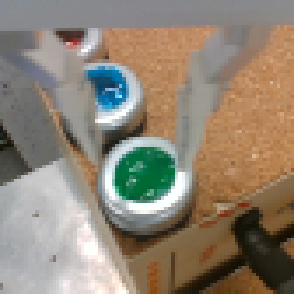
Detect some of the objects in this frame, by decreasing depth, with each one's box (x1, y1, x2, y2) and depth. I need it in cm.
1. metal plate: [0, 60, 60, 168]; 138.2 cm
2. metal plate: [0, 161, 126, 294]; 70.2 cm
3. black plastic handle: [231, 210, 294, 294]; 31.2 cm
4. silver green round button: [98, 136, 196, 234]; 23.6 cm

